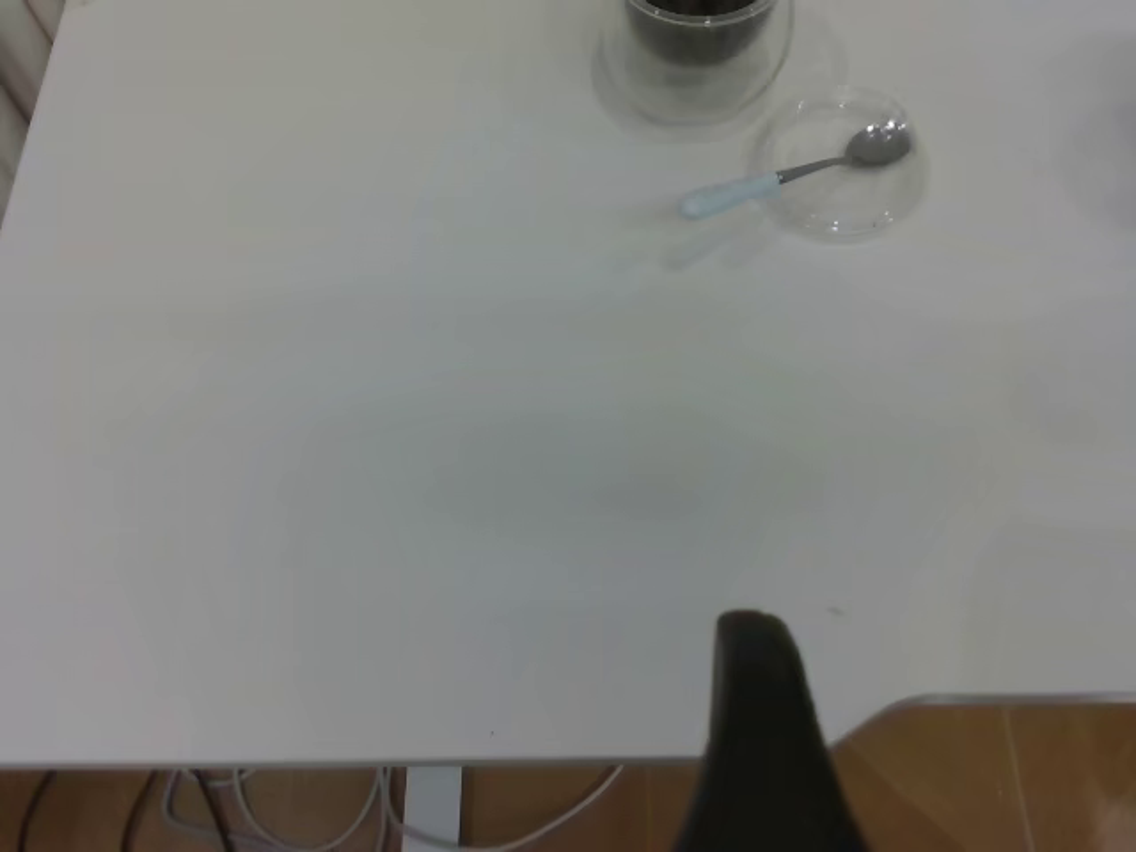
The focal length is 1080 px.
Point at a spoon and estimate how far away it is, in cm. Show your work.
Pixel: (877, 146)
Opposite edges: (682, 210), (910, 135)
Apparent span = sqrt((910 - 682)**2 + (210 - 135)**2) = 240 px
True span ~ 12.9 cm
Distance = focal length * true span / apparent span = 1080 * 12.9 / 240 = 58.0 cm
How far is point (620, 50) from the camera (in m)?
0.62
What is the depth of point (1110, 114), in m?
0.58
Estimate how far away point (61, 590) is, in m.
0.50
